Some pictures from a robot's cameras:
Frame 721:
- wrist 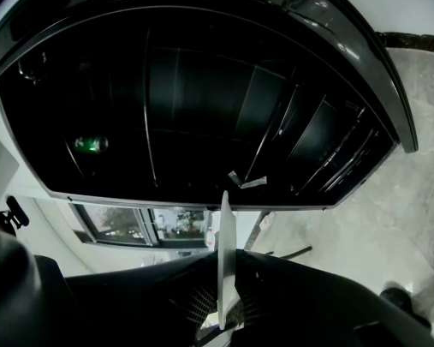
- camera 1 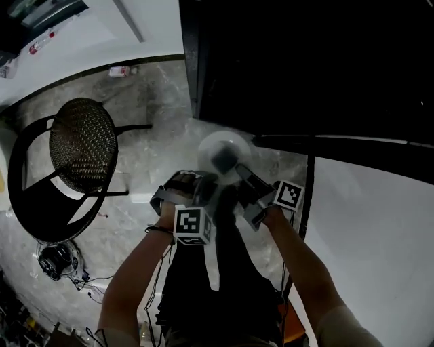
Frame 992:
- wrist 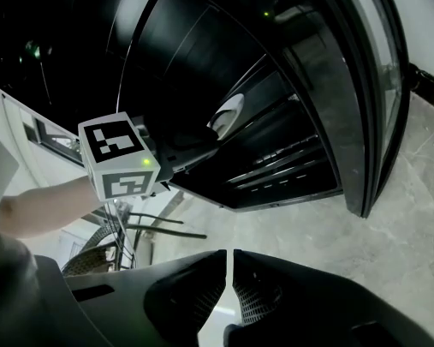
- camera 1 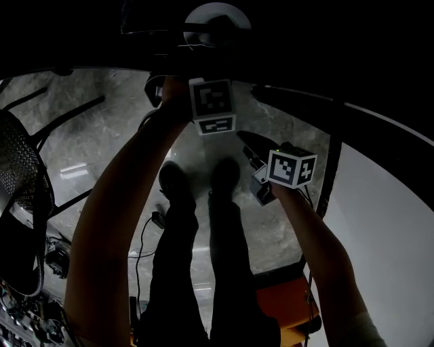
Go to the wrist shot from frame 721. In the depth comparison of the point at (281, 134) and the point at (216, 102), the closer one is the point at (216, 102).
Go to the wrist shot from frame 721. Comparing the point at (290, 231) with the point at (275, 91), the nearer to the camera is the point at (275, 91).
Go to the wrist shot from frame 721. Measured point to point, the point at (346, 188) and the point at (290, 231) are 44.3cm apart.
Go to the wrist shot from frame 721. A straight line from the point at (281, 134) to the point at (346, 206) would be 39.4cm long.
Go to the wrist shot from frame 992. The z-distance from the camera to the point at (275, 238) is 31.1cm.
